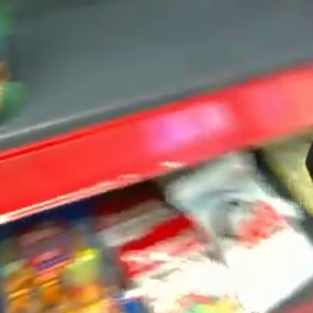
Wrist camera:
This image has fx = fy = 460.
the spot at pixel (149, 134) depth value (cm)	25.8
depth of the spot at pixel (27, 271) (cm)	59.3
the spot at pixel (27, 60) to the spot at pixel (36, 152) straight line (cm)	9.7
depth at the spot at pixel (177, 118) (cm)	26.3
